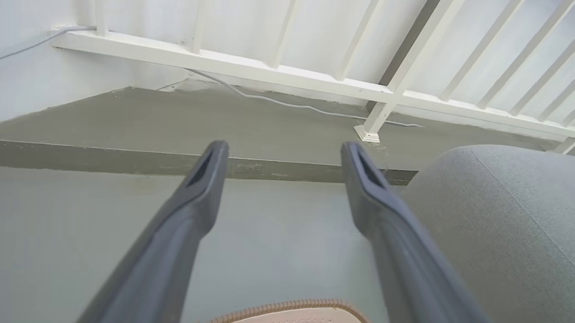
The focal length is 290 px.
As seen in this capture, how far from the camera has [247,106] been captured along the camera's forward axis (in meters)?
0.861

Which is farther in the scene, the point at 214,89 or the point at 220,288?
the point at 214,89

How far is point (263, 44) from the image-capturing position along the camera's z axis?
0.884 metres

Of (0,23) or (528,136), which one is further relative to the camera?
(528,136)

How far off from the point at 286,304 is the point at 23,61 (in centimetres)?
64.8

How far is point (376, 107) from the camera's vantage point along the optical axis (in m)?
0.899

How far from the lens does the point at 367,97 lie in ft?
2.680

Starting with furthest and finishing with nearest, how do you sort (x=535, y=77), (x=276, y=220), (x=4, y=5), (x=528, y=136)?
(x=528, y=136)
(x=535, y=77)
(x=276, y=220)
(x=4, y=5)

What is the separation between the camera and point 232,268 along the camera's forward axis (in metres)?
0.580

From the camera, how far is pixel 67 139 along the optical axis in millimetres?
559

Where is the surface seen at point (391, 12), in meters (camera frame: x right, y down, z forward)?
(0.305, -0.434, 0.795)

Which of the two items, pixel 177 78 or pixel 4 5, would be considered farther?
pixel 177 78

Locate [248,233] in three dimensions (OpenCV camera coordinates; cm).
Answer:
(-8.8, 16.0, 64.6)

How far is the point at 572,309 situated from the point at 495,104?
2.765ft

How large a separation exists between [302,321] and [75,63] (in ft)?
2.273

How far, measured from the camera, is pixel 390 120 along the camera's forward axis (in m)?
1.105

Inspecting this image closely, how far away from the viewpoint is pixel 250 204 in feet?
2.300

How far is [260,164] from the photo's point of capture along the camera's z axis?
0.724m

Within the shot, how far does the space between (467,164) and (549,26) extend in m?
0.624

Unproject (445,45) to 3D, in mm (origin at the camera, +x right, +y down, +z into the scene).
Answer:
(543, -401, 955)

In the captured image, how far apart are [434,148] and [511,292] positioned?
661 millimetres

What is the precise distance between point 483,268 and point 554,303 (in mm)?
105

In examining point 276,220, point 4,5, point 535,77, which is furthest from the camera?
point 535,77
